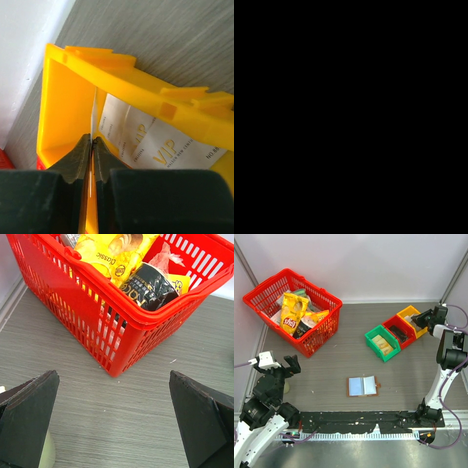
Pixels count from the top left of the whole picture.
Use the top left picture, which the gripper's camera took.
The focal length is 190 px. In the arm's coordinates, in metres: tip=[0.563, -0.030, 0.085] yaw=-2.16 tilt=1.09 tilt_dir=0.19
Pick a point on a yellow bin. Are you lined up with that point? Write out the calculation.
Yellow bin: pixel (62, 112)
Where the gripper would land if it went straight down: (139, 129)
Gap right in the picture ~ -0.054 m
Gap up in the picture ~ 0.014 m
Picture right, in the arm's axes = (cos(yaw), sin(yaw)) = (cos(-2.16), sin(-2.16)) = (-0.556, -0.831)
Picture up, in the arm's axes = (-sin(yaw), cos(yaw)) = (0.831, -0.556)
Move = gap right * picture right + gap up * picture up = -0.054 * (-0.556, -0.831) + 0.014 * (0.831, -0.556) = (0.042, 0.037) m
New position = tip + move = (0.563, -0.030) + (0.042, 0.037) = (0.605, 0.007) m
Distance to move = sqrt(0.042**2 + 0.037**2) = 0.056 m
Lined up (within 0.02 m)? 0.056 >= 0.02, so no
